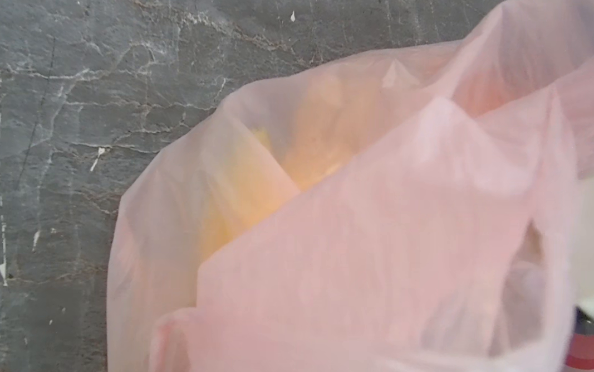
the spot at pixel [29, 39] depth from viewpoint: 11 cm
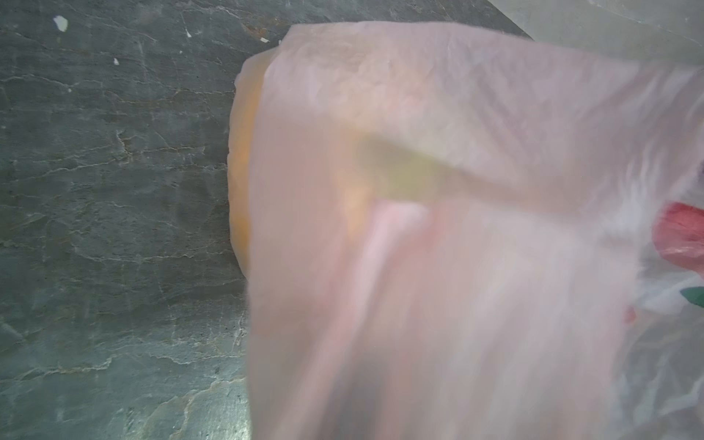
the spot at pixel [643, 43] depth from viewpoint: 49 cm
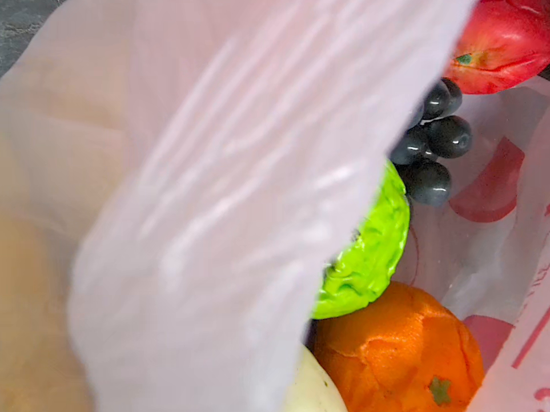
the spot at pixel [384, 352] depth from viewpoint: 17 cm
